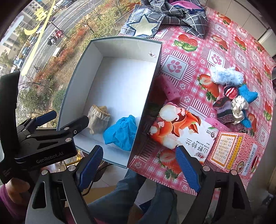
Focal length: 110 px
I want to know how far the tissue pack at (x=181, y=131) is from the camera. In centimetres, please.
20.7 centimetres
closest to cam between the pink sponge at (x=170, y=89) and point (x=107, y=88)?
the pink sponge at (x=170, y=89)
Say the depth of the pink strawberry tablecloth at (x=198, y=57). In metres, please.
0.272 metres
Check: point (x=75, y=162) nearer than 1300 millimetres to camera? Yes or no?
yes
